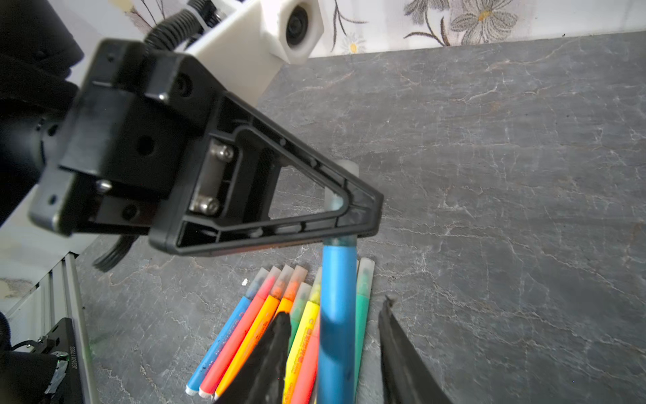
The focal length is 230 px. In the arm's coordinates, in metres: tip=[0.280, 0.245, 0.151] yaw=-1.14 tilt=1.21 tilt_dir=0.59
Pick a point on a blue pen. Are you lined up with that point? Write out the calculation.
Blue pen: at (337, 315)
Going straight down, the gripper lands at: (328, 324)
Error right in the picture ≈ 0.008 m
Error up in the picture ≈ 0.000 m
Picture right, in the arm's axes = (cos(yaw), sin(yaw)) = (cos(-1.14), sin(-1.14)) = (0.418, -0.909)
Picture up, in the arm's axes = (-sin(yaw), cos(yaw)) = (0.909, 0.418)
Move = error right * picture right + error up * picture up = 0.008 * (0.418, -0.909) + 0.000 * (0.909, 0.418) = (0.003, -0.007) m
Target = tip + move = (0.280, 0.245) + (0.003, -0.007) = (0.283, 0.238) m
Length of the move = sqrt(0.003^2 + (-0.007)^2) = 0.008 m
Lined up (within 0.02 m)? 0.008 < 0.02, so yes
